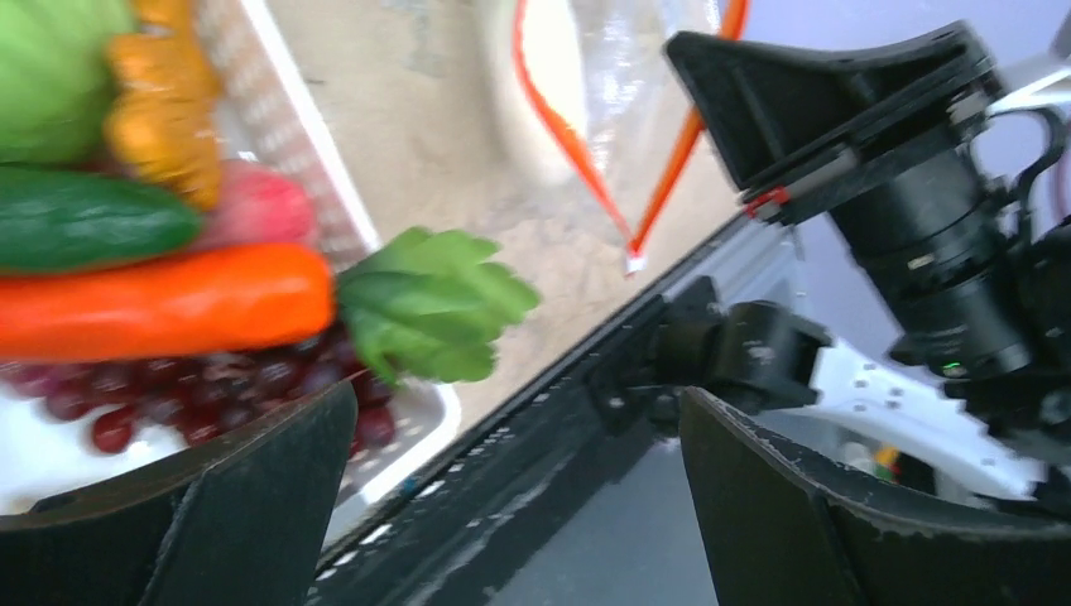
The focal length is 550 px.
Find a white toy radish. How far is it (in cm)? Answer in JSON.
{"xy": [552, 34], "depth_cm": 34.5}
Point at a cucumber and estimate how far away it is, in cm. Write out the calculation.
Position in the image: (87, 221)
Edges: (101, 176), (101, 268)
Apparent size = 268 − 176 = 92 px
Actual size ≈ 3.1 cm
Depth = focal length × actual size ÷ apparent size = 550 × 3.1 ÷ 92 = 18.5 cm
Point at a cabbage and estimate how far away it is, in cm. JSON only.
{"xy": [57, 87], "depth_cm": 18.6}
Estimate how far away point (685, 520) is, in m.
0.576
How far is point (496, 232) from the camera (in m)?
0.414
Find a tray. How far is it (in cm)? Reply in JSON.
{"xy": [273, 129], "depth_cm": 26.8}
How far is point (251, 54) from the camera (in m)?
0.245
